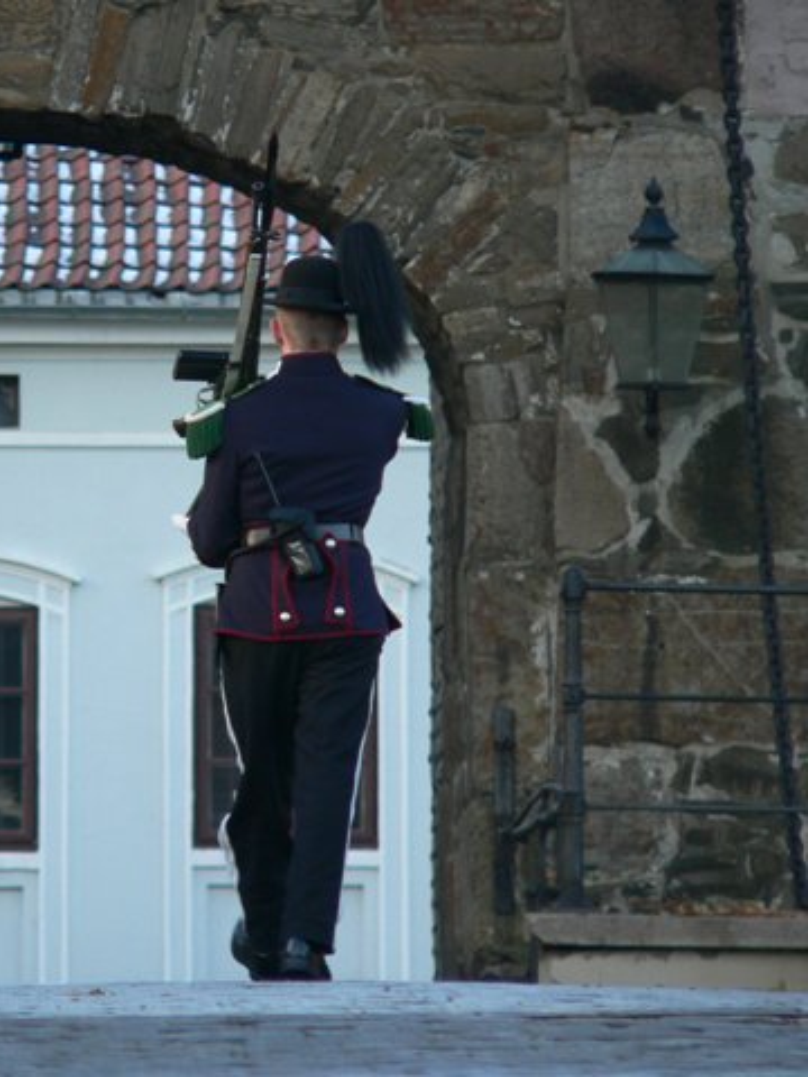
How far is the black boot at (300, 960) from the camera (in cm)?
4135.0
